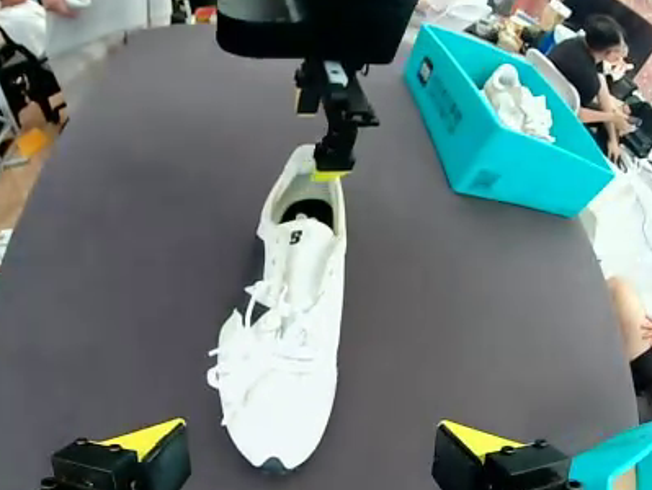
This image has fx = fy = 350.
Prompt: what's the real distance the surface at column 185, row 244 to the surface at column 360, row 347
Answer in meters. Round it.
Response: 0.23 m

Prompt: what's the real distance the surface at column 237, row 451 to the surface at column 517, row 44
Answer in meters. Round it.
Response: 5.10 m

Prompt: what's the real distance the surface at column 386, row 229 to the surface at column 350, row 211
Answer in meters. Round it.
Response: 0.05 m

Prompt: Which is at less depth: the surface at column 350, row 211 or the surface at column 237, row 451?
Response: The closer one is the surface at column 237, row 451.

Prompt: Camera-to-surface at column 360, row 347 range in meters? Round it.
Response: The surface at column 360, row 347 sits about 0.34 m away.

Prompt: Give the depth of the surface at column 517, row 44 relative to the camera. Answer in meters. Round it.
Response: 3.50 m.

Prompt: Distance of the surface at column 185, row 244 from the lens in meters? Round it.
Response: It's 0.37 m away.

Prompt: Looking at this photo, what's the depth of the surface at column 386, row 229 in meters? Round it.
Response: Close to 0.43 m.

